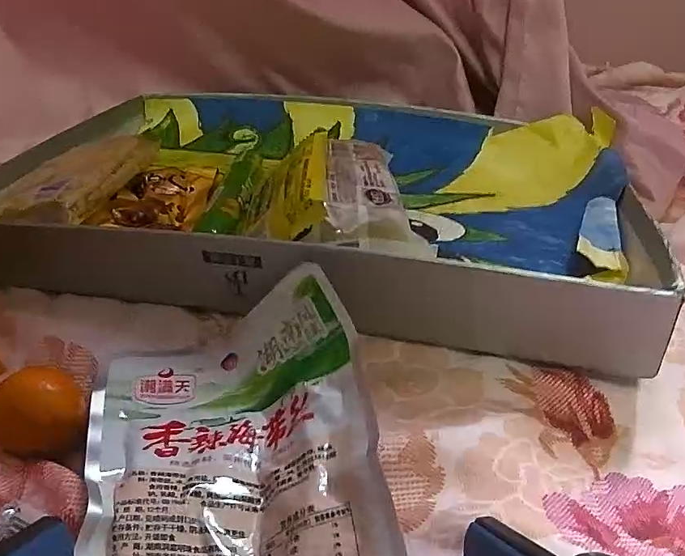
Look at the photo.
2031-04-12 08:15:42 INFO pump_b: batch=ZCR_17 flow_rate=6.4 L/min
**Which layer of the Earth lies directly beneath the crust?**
The mantle

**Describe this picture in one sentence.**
A shallow box holding several packaged snacks sits on flowered fabric, with a silver, green and white food packet and an orange fruit in front of it.

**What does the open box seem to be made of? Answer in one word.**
Cardboard

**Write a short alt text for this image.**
Packaged snacks in an open box on a floral cloth, with a food packet and an orange fruit nearby.

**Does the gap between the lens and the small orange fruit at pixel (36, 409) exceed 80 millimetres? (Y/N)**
Y

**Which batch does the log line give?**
ZCR_17

